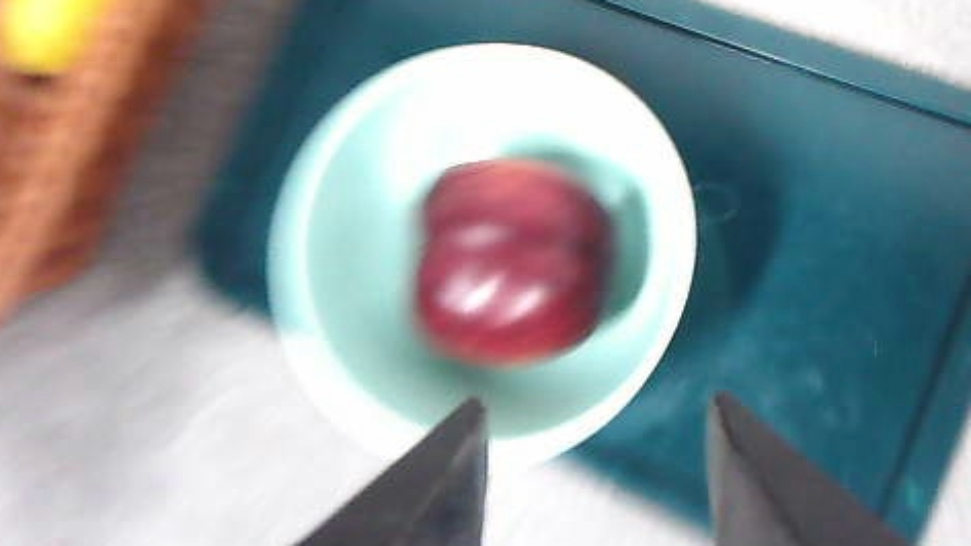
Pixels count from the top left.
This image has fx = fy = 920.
How much more must the gripper move forward for its fingers to be level with the bowl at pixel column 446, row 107? Roughly is fine. Write numbers in words.
eighteen centimetres
What is the lateral distance, with direction, from the gripper tips to the bowl? Roughly is fine. Write numbers in words.
five centimetres left
